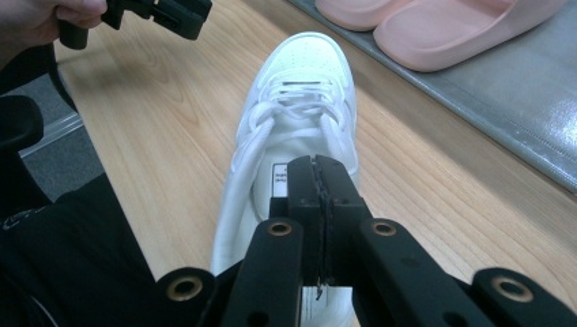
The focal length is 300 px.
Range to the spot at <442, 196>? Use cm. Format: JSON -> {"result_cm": 24.4}
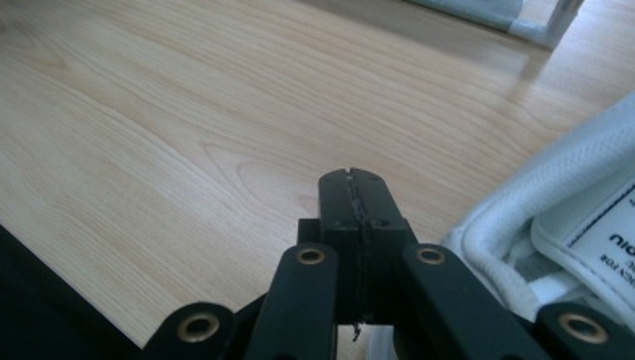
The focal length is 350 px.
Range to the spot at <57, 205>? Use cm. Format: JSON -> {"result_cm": 19.8}
